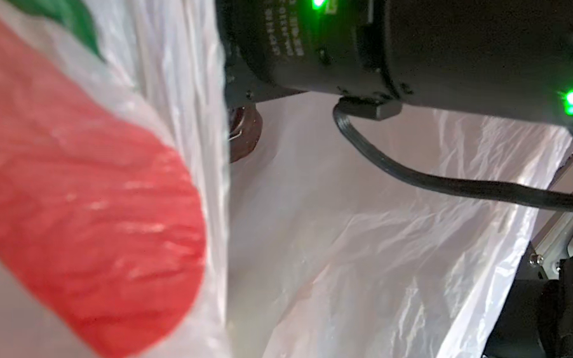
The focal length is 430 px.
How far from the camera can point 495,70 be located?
10.2 cm

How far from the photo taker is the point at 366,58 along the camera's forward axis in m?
0.118

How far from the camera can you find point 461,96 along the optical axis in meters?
0.111

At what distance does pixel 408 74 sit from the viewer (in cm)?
11.4

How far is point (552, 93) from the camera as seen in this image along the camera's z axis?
0.099 metres

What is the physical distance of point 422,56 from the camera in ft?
0.359

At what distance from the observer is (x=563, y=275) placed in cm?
30.6

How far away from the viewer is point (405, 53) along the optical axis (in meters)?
0.111

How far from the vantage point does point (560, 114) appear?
102 mm

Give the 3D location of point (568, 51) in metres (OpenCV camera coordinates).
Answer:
(0.052, -0.022, 0.093)

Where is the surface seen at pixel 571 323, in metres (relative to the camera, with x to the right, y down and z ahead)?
(0.166, 0.082, 0.286)

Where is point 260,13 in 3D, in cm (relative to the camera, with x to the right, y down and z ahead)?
(-0.9, -4.6, 13.0)
